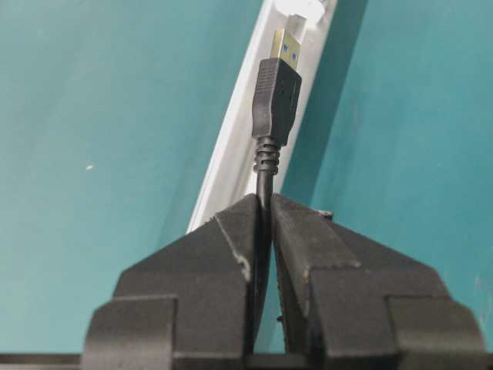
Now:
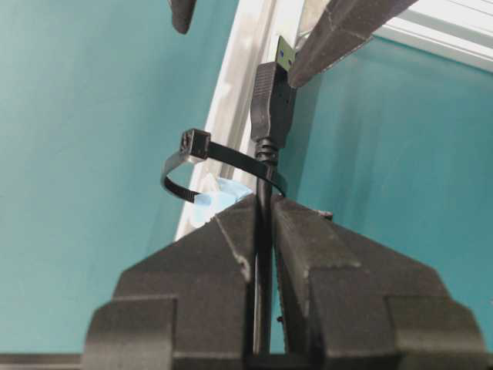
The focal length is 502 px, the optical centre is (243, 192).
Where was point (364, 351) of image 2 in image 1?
on the gripper
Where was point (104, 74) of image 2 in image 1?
out of view
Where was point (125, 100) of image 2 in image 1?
out of view
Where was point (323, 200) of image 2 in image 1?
[385, 23]
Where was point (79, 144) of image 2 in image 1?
out of view
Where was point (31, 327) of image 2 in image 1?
[120, 100]
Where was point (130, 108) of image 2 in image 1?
out of view
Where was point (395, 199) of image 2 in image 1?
[451, 30]
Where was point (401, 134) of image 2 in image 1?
out of view
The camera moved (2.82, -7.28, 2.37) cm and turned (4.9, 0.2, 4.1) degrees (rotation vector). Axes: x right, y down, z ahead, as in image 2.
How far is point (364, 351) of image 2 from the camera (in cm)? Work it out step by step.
Same point in image 1: it moves with the camera, so can't triangulate
Estimated depth ≈ 6.8 cm
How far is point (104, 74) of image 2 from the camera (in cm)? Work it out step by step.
Same point in image 1: out of view, so can't triangulate
Estimated depth ≈ 24.0 cm
